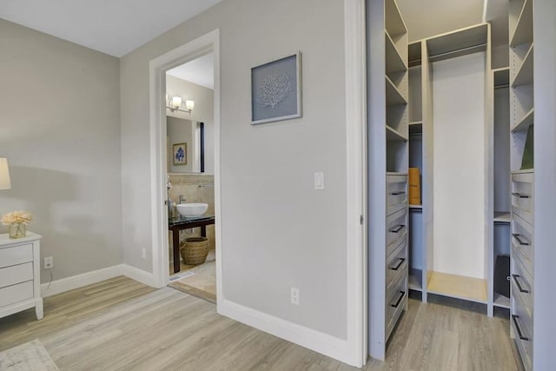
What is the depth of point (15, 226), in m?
2.164
